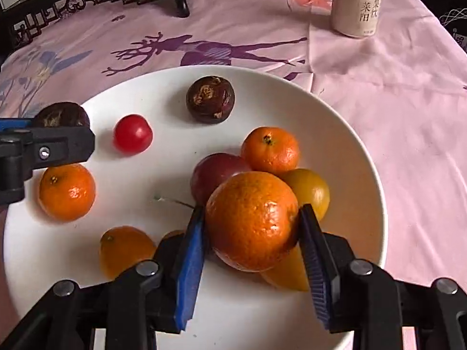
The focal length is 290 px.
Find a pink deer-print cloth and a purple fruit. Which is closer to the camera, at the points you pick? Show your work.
Pink deer-print cloth: at (450, 138), depth ~ 22.2 cm
Purple fruit: at (214, 174), depth ~ 16.6 cm
Compare the depths: 16.6 < 22.2
Closer: purple fruit
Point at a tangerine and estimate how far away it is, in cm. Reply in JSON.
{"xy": [252, 221], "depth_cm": 10.2}
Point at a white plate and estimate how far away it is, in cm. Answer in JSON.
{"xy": [355, 152], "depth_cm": 18.3}
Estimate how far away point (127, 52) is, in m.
0.34
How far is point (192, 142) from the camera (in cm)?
22.8
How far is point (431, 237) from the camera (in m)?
0.17
